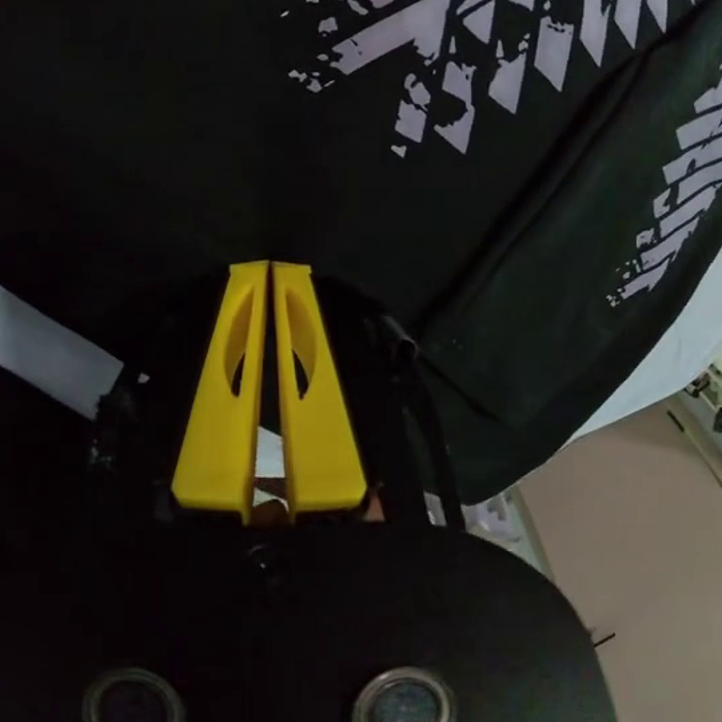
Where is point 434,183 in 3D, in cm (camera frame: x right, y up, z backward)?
(3.6, 7.7, -15.4)

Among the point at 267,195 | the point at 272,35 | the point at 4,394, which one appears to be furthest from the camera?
the point at 4,394

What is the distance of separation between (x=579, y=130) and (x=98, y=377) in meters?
0.309

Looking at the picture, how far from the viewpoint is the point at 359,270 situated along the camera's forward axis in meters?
0.174

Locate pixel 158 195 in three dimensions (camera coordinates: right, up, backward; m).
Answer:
(-0.086, 0.070, -0.132)

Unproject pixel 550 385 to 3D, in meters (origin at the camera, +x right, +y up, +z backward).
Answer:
(0.134, -0.021, -0.253)

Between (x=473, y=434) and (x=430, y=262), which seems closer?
(x=430, y=262)

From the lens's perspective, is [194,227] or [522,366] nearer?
[194,227]

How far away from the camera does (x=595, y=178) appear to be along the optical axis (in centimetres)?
16.3

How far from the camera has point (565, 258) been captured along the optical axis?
19.0cm

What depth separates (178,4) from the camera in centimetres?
8.4

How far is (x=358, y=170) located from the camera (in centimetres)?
14.4

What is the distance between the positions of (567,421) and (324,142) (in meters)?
0.276

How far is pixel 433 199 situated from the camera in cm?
15.9

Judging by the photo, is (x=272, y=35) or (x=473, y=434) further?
(x=473, y=434)

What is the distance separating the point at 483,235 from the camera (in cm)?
17.5

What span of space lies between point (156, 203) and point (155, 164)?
1.8cm

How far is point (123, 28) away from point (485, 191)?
0.175 m

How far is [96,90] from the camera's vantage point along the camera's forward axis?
3.77 inches

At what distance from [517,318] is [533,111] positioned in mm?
109

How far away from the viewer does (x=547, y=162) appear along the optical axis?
156 millimetres

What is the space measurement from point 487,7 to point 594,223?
124 millimetres

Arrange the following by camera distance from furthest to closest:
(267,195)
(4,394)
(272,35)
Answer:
(4,394)
(267,195)
(272,35)
